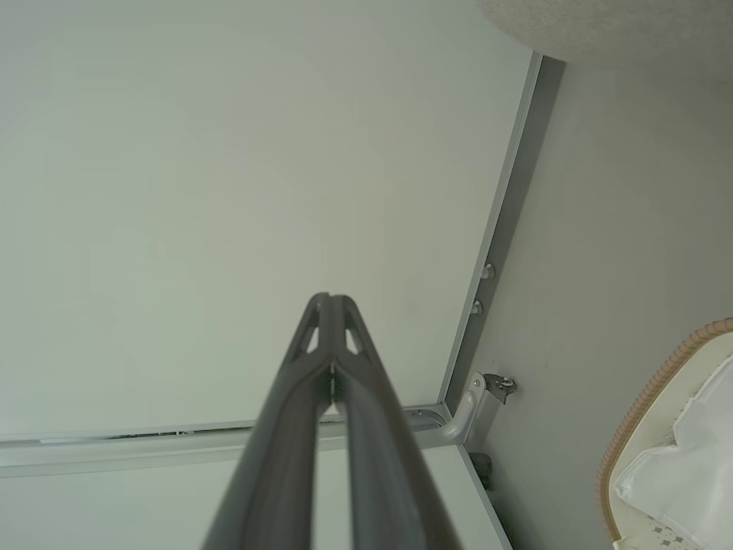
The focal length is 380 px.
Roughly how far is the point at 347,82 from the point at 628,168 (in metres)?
0.43

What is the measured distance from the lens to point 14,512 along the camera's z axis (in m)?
0.67

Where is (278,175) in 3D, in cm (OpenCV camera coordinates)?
(-14.7, -16.8, 61.4)

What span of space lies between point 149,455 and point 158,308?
395 mm

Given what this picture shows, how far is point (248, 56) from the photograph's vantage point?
511 mm

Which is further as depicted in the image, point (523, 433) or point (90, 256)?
point (523, 433)

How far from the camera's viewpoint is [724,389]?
0.36 metres

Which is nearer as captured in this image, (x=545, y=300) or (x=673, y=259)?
(x=673, y=259)

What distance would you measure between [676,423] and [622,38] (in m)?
0.35

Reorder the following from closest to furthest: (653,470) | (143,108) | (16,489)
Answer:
(653,470)
(143,108)
(16,489)

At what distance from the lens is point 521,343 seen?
815mm

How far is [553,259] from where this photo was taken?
721mm

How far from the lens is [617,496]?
414 mm

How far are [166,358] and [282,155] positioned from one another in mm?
499

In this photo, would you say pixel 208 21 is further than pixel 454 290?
No

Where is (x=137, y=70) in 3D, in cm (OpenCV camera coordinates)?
(-32.3, -29.1, 48.6)

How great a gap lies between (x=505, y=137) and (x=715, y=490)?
1.783 ft

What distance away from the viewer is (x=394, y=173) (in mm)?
661

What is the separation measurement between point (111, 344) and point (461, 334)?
776mm

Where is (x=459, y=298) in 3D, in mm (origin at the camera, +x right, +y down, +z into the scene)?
(204, 51, 864)

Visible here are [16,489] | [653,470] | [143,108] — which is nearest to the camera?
[653,470]

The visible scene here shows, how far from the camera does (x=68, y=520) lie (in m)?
0.68

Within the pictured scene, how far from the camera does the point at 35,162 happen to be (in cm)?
50.6
